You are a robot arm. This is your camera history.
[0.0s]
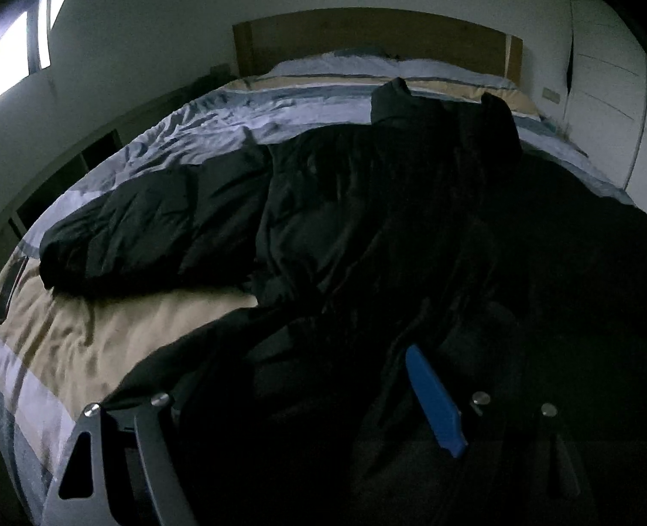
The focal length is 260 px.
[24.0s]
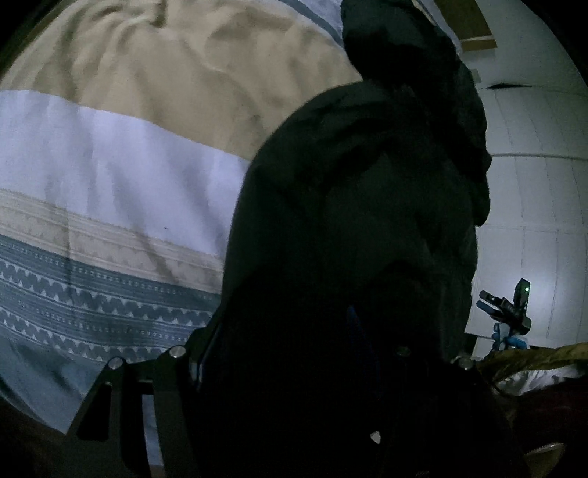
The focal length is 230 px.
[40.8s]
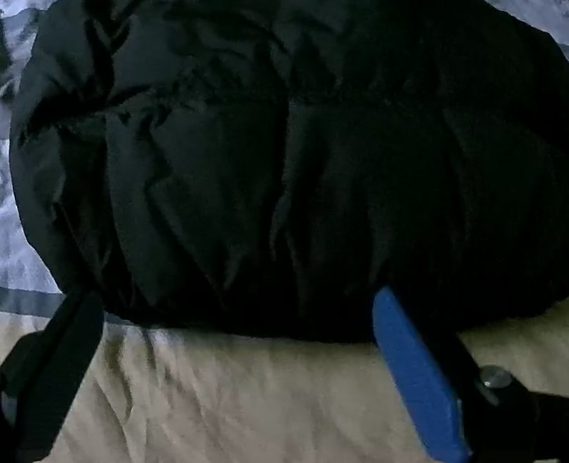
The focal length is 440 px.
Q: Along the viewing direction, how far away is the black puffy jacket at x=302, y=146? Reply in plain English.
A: Looks like 26.5 cm.
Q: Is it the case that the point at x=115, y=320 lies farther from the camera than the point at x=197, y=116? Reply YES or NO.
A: YES
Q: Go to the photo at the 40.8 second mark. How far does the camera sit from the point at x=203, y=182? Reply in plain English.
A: About 26.2 cm from the camera.
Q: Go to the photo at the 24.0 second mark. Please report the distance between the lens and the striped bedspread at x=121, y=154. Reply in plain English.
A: That's 9.3 cm.
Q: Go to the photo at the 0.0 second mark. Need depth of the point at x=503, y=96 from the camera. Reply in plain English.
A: The point at x=503, y=96 sits about 89.1 cm away.
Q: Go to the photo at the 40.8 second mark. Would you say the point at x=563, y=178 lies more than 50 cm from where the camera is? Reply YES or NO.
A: NO
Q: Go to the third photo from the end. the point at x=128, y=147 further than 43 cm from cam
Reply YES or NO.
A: YES
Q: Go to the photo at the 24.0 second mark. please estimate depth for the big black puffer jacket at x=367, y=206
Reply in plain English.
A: I'd say 15.9 cm.
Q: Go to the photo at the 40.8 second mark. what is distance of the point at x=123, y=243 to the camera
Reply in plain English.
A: About 26.8 cm from the camera.
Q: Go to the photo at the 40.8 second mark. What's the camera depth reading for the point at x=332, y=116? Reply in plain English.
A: Its depth is about 27.0 cm.
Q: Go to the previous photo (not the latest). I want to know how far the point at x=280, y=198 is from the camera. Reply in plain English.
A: 13.5 cm from the camera.
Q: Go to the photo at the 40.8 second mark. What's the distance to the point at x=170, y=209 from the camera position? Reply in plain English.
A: Approximately 26.2 cm.
